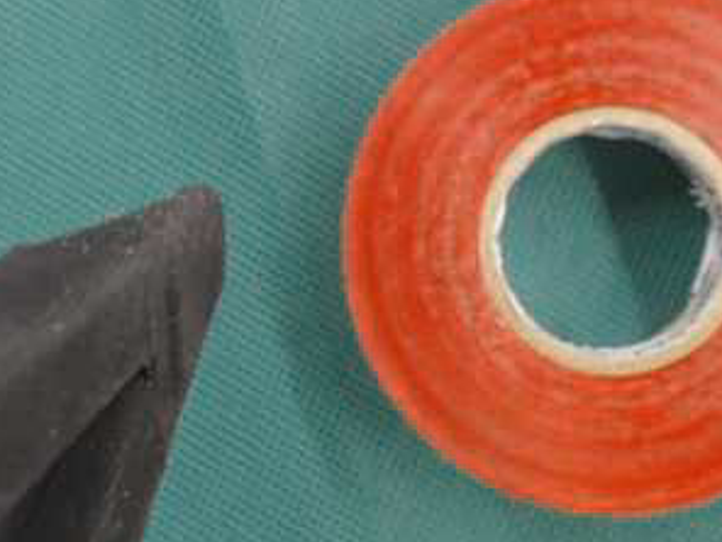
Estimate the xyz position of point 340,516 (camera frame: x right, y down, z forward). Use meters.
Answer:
(-0.003, 0.036, 0.230)

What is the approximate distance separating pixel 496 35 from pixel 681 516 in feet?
0.247

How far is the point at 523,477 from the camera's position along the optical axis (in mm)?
209

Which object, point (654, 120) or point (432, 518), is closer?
point (654, 120)

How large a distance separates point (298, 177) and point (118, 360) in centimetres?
9.8

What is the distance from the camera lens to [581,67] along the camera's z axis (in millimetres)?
209

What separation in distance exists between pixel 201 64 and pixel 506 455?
0.074m

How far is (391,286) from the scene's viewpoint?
21.0cm

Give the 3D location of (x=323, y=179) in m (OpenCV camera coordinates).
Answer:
(-0.006, -0.014, 0.230)

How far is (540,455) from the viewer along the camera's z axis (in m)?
0.209

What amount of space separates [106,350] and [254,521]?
4.12 inches

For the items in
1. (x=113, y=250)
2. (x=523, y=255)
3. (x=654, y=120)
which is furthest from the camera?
(x=523, y=255)

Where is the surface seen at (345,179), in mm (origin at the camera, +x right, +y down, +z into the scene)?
(-2, -14, 230)

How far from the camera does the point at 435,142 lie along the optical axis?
8.27 inches

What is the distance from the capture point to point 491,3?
0.210 metres

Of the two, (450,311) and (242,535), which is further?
(242,535)

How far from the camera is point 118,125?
0.232 m

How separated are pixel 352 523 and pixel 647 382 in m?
0.051

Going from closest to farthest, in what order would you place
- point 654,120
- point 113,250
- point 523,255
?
point 113,250
point 654,120
point 523,255

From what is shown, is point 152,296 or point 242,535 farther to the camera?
point 242,535

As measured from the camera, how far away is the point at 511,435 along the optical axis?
0.686 feet

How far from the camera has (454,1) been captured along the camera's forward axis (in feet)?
0.751
